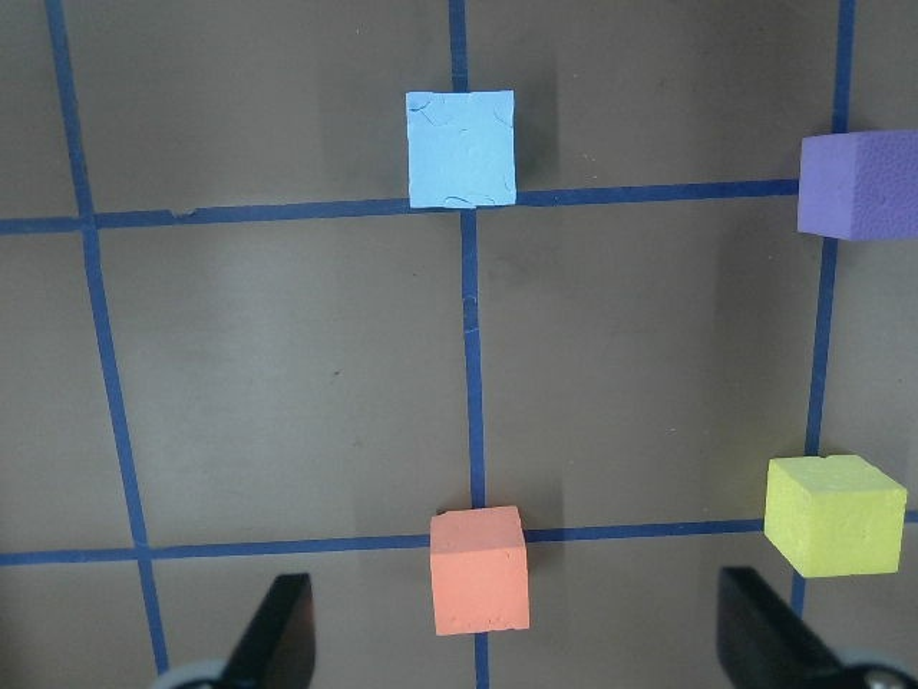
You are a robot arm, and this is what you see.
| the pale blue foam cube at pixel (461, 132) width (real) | 0.056 m |
